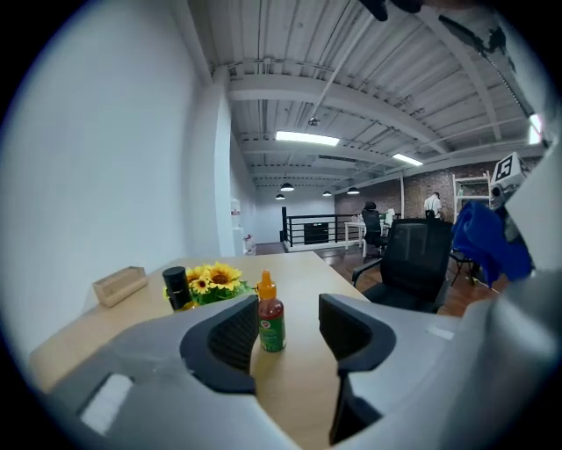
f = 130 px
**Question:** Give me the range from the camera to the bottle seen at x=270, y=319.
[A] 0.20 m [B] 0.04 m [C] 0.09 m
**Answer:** [A] 0.20 m

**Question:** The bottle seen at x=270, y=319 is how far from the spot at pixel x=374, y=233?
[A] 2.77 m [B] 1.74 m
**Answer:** [A] 2.77 m

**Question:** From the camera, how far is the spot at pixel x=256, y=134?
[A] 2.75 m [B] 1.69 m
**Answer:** [A] 2.75 m

